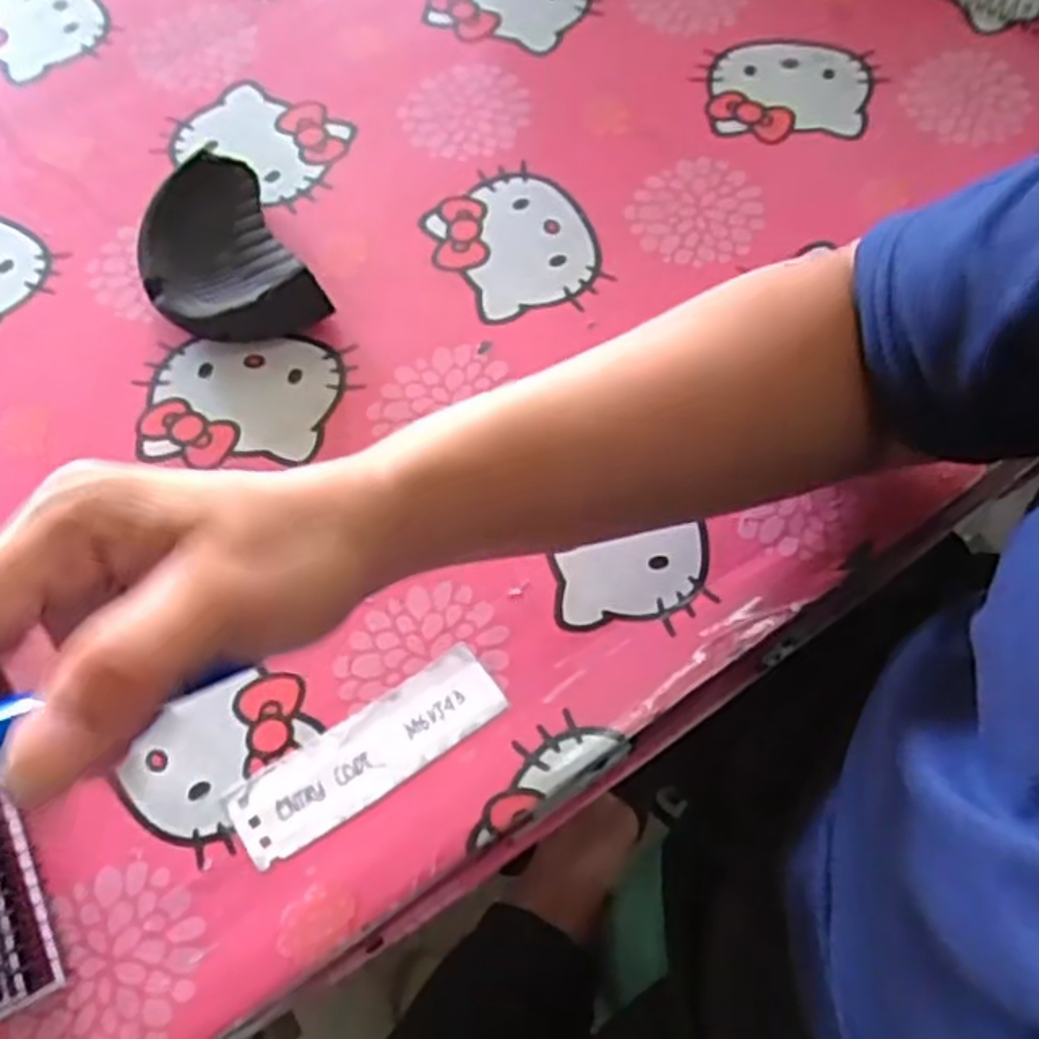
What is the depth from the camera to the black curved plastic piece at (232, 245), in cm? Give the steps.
Edge pixels: (193, 153), (299, 335)
Real size parallel to the image plane ≈ 9.6 cm
Size in the image = √((299 - 193)² + (335 - 153)²) = 211 px
Focal length ≈ 960 px
Distance = focal length · real size / size in the image = 960 · 9.6 / 211 = 43.7 cm
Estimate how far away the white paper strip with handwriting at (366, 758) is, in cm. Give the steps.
Edge pixels: (237, 837), (491, 674)
Real size parallel to the image plane ≈ 11.3 cm
Size in the image = √((491 - 237)² + (837 - 674)²) = 302 px
Distance = focal length · real size / size in the image = 960 · 11.3 / 302 = 35.9 cm
